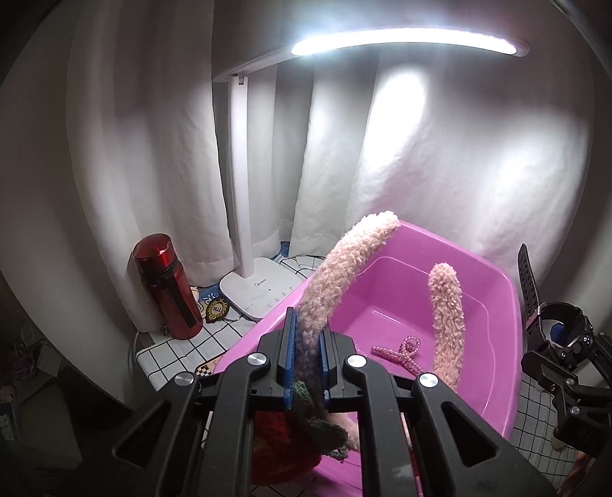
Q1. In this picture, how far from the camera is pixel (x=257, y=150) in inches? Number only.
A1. 14.5

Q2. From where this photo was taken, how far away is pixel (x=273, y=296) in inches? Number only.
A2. 17.6

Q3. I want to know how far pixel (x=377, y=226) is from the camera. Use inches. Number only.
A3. 5.5

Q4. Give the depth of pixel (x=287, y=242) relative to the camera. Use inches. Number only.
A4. 23.4

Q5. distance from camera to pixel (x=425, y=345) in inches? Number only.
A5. 14.9

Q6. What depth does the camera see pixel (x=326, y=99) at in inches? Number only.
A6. 12.5

